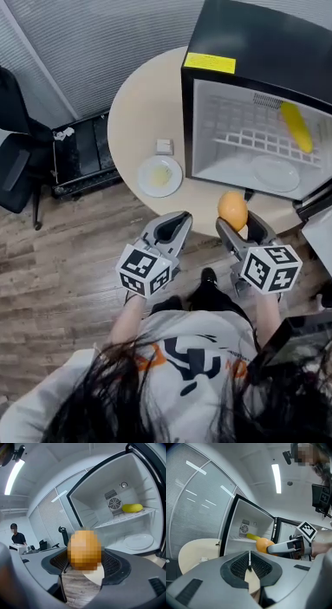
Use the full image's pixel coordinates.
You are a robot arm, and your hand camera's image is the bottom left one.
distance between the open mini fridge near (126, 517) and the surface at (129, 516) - 2.1 centimeters.
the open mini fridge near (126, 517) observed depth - 17.7 centimeters.
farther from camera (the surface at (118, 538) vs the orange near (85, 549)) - The surface at (118, 538).
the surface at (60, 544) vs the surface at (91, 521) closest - The surface at (91, 521).
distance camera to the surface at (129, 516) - 17.0 centimeters.
